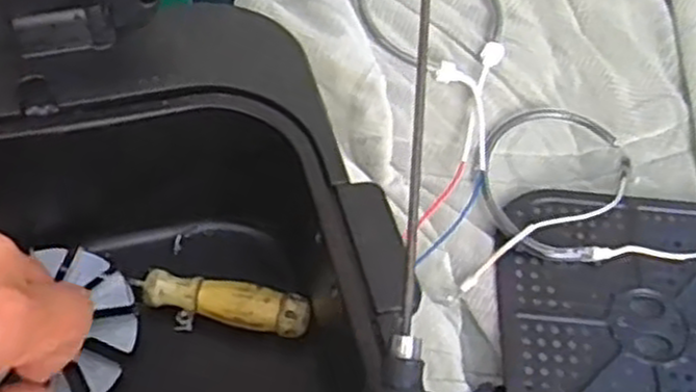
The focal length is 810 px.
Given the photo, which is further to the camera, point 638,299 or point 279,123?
point 638,299

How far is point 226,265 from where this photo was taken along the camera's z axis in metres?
0.538

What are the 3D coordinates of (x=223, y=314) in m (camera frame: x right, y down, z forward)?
(-0.076, 0.072, 0.490)

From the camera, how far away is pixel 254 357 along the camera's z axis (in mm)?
491

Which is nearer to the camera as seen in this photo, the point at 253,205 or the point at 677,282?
the point at 253,205

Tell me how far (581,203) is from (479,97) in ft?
0.371

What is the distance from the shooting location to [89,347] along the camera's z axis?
48.1 cm

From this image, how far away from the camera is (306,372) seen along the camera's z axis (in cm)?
47.6

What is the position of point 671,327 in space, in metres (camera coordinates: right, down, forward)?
(0.233, 0.094, 0.595)

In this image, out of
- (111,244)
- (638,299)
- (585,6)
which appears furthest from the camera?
(585,6)

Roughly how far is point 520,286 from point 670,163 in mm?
178

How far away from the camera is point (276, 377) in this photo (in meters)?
0.482

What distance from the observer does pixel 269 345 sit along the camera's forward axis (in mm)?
490

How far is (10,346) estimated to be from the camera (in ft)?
0.971

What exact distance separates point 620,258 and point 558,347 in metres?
0.088

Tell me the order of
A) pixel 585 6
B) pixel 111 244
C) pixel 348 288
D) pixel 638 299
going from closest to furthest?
1. pixel 348 288
2. pixel 111 244
3. pixel 638 299
4. pixel 585 6

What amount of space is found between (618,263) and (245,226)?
280 mm

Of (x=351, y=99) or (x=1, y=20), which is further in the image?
(x=351, y=99)

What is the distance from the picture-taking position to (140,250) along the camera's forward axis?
532 mm

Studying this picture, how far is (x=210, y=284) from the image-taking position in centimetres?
49.4

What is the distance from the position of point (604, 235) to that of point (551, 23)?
18.5 cm

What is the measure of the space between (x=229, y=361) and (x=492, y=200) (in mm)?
249

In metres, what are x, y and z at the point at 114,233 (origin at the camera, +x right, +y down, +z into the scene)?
(-0.156, 0.025, 0.536)
